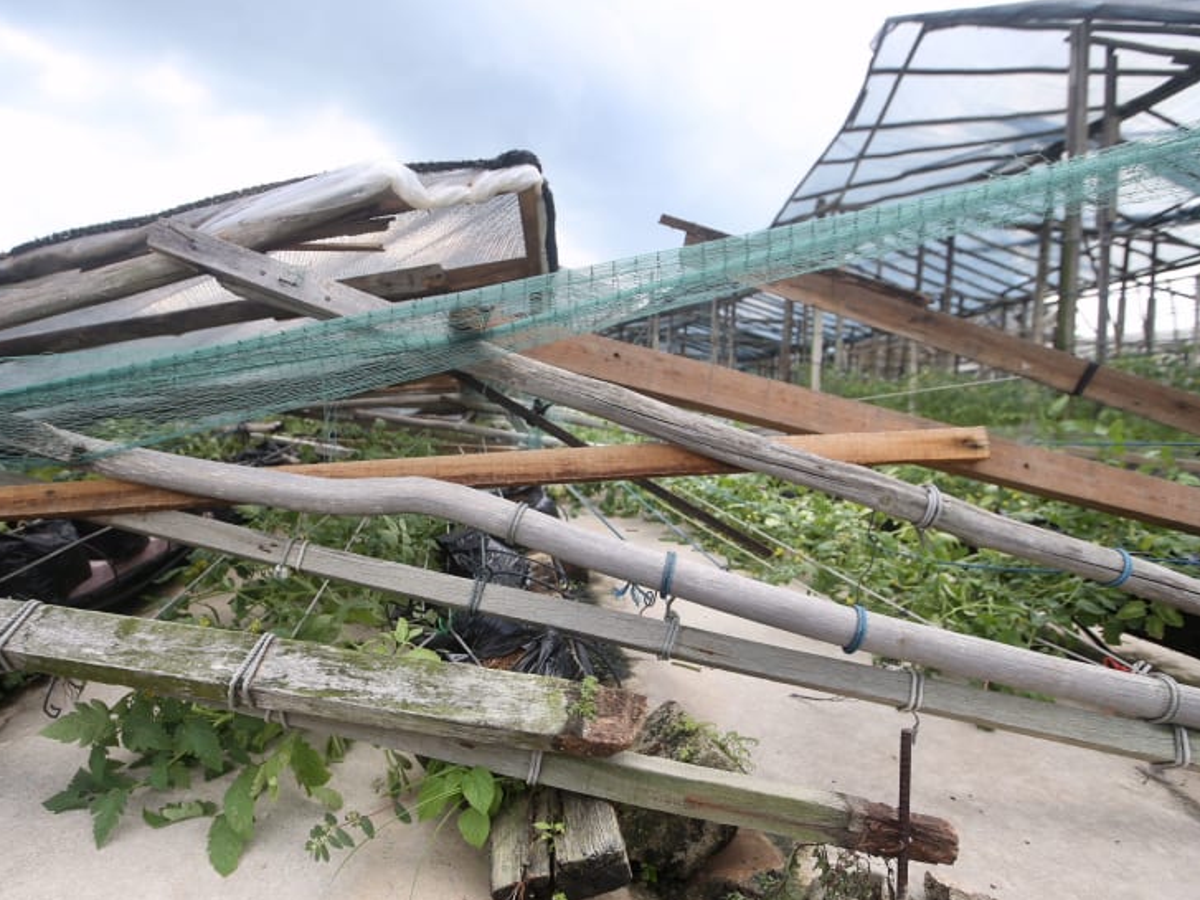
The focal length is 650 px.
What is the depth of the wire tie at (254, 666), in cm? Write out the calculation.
Edges: (261, 634), (234, 710)
Physical span ≈ 22.8 cm
Span in pixels = sqrt((261 - 234)^2 + (710 - 634)^2) = 81 px
Depth = focal length * physical span / span in pixels = 650 * 22.8 / 81 = 183.0 cm
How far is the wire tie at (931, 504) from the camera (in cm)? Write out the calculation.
Edges: (930, 482), (924, 531)
Physical span ≈ 16.3 cm
Span in pixels = sqrt((930 - 924)^2 + (531 - 482)^2) = 49 px
Depth = focal length * physical span / span in pixels = 650 * 16.3 / 49 = 216.2 cm
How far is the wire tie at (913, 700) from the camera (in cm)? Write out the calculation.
Edges: (914, 667), (913, 745)
Physical span ≈ 26.3 cm
Span in pixels = sqrt((914 - 913)^2 + (745 - 667)^2) = 78 px
Depth = focal length * physical span / span in pixels = 650 * 26.3 / 78 = 219.2 cm
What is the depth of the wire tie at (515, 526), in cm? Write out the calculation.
Edges: (519, 502), (513, 545)
Physical span ≈ 14.2 cm
Span in pixels = sqrt((519 - 513)^2 + (545 - 502)^2) = 43 px
Depth = focal length * physical span / span in pixels = 650 * 14.2 / 43 = 214.7 cm
